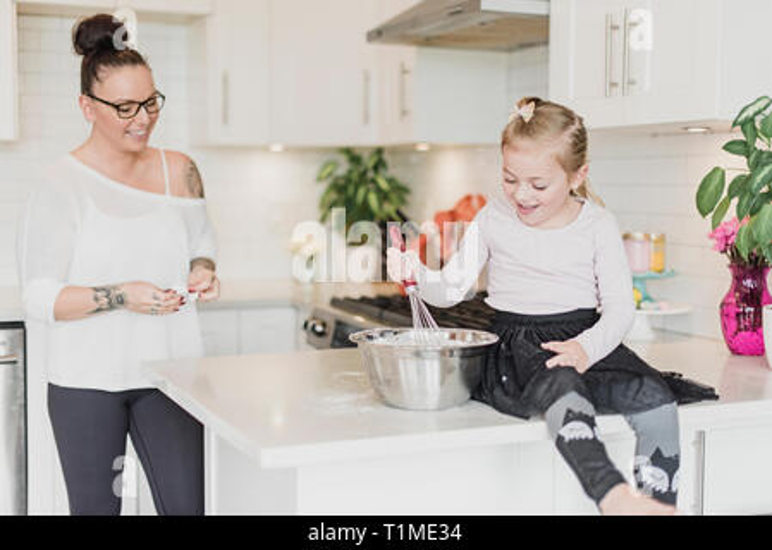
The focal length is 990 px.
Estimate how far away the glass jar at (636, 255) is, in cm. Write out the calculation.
Edge pixels: (635, 232), (641, 273)
Real size ≈ 11.4 cm
Apparent size = √((641 - 635)² + (273 - 232)²) = 41 px
Depth = focal length × real size / apparent size = 990 × 11.4 / 41 = 275.3 cm
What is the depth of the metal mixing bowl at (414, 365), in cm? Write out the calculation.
Edge pixels: (349, 338), (497, 338)
Real size ≈ 23.8 cm
Apparent size = 497 - 349 = 148 px
Depth = focal length × real size / apparent size = 990 × 23.8 / 148 = 159.2 cm
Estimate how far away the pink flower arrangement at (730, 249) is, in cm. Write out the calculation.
Edge pixels: (733, 216), (764, 265)
Real size ≈ 13.0 cm
Apparent size = √((764 - 733)² + (265 - 216)²) = 58 px
Depth = focal length × real size / apparent size = 990 × 13.0 / 58 = 221.9 cm
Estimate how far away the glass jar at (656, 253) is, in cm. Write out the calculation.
Edge pixels: (658, 233), (657, 273)
Real size ≈ 10.8 cm
Apparent size = √((658 - 657)² + (273 - 233)²) = 40 px
Depth = focal length × real size / apparent size = 990 × 10.8 / 40 = 267.3 cm
